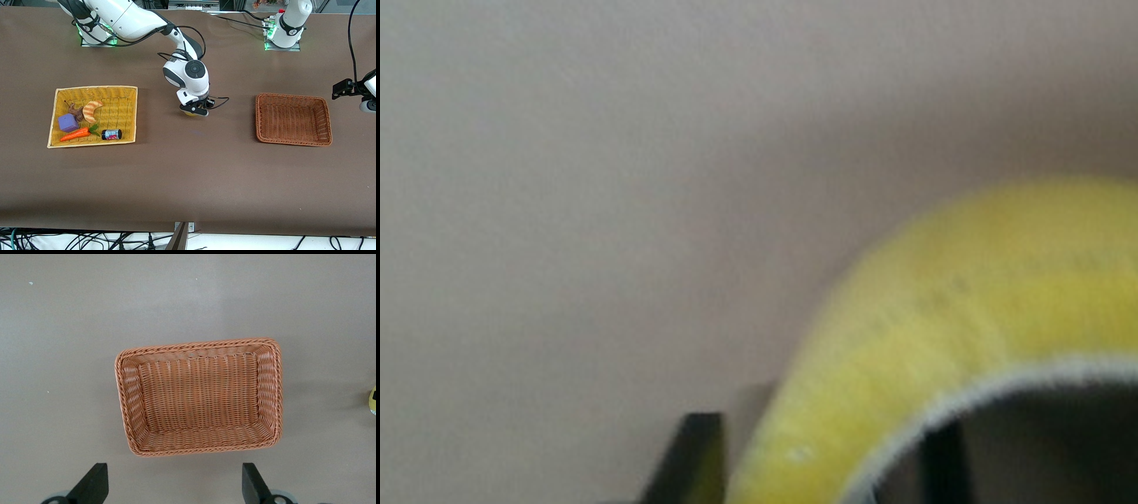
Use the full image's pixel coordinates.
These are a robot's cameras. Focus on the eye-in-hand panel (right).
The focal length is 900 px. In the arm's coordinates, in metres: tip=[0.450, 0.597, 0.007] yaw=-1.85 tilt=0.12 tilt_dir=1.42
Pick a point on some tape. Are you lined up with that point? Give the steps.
Tape: at (1113, 282)
Going straight down, the gripper lands at: (824, 469)
Offset right in the image ≈ 0.045 m
Offset up in the image ≈ 0.048 m
Image right, in the arm's axes = (cos(yaw), sin(yaw)) = (cos(-1.85), sin(-1.85)) = (-0.276, -0.961)
Image up, in the arm's axes = (-sin(yaw), cos(yaw)) = (0.961, -0.276)
Move = offset right × image right + offset up × image up = 0.045 × (-0.276, -0.961) + 0.048 × (0.961, -0.276) = (0.034, -0.056) m
Goal = tip + move = (0.450, 0.597) + (0.034, -0.056) = (0.484, 0.541) m
Length of the move = √(0.034² + (-0.056)²) = 0.066 m
Lined up (within 0.02 m)? 0.066 ≥ 0.02, so no
